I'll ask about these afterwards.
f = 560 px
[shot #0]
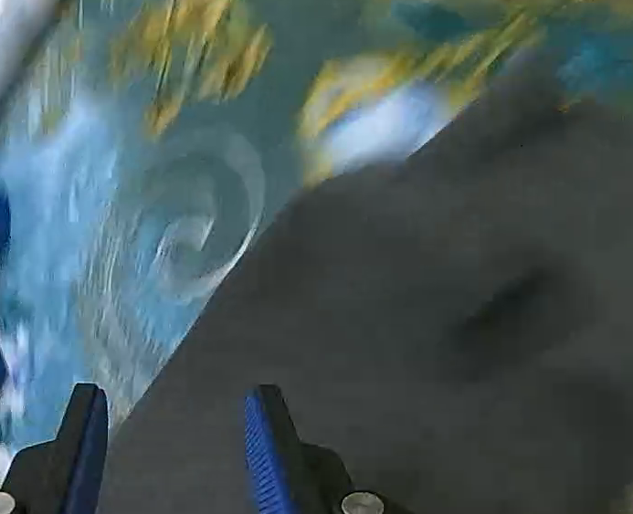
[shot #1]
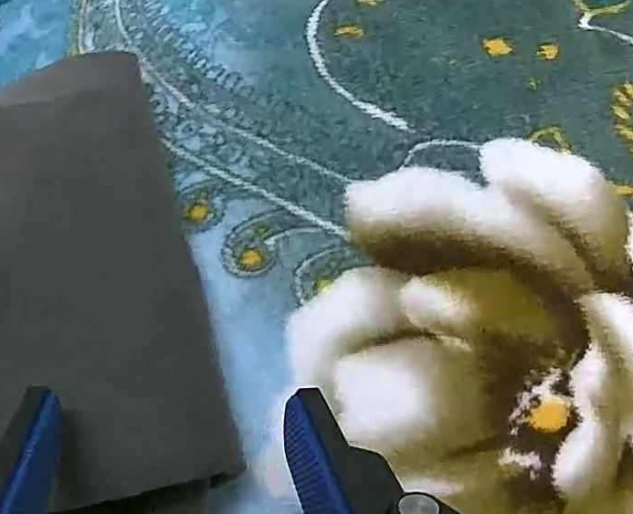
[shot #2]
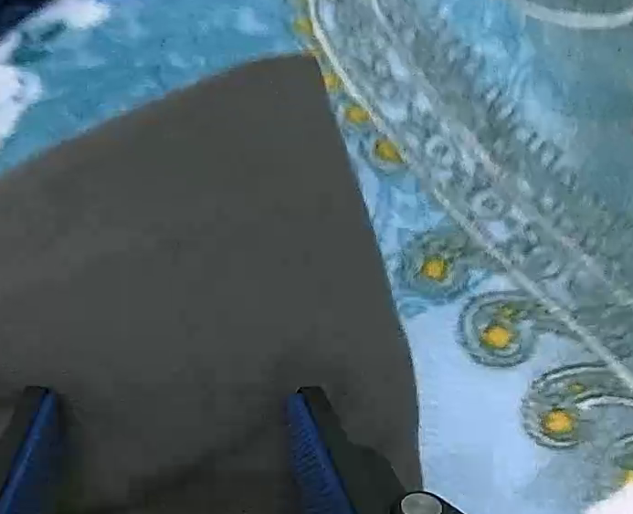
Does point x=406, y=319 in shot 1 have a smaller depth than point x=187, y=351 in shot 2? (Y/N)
N.

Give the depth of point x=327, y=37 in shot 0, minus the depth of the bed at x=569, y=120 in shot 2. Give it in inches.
3.1 in.

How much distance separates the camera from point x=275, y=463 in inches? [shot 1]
6.3 in.

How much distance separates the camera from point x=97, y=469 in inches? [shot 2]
4.4 in.

